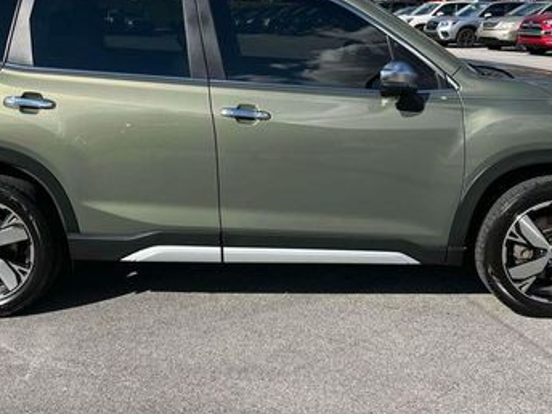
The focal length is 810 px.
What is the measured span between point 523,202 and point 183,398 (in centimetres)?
194

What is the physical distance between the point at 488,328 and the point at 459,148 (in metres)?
0.94

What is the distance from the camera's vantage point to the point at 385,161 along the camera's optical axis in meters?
4.01

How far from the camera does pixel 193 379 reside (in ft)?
12.0

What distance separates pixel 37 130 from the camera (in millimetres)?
3979

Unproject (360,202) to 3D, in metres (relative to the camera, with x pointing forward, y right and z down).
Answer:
(4.07, 0.42, -0.02)

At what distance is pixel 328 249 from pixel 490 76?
128cm

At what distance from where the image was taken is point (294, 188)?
4.04m

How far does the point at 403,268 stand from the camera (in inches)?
200

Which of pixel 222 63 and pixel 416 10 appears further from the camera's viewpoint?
pixel 416 10

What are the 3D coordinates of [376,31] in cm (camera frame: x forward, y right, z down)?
(406, 51, -89)

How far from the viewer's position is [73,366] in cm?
376

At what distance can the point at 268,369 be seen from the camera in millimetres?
3744

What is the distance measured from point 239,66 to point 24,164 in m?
1.18

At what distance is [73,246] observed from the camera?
4.17m

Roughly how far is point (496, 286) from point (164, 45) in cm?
211

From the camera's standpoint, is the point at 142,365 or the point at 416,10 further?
the point at 416,10

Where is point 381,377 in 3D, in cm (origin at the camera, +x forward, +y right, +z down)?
(366, 47, 75)

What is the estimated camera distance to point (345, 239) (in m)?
4.11

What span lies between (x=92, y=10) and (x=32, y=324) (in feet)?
5.39

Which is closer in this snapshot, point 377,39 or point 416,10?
point 377,39
